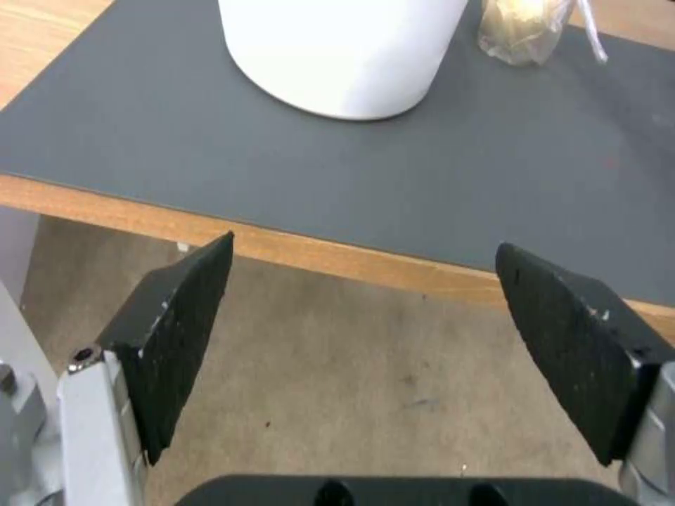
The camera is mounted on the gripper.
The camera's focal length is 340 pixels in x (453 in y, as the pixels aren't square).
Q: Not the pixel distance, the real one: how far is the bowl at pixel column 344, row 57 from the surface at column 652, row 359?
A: 7.8 inches
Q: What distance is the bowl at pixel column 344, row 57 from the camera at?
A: 8.8 inches
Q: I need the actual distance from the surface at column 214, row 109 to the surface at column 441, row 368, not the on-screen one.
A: 36.7 inches
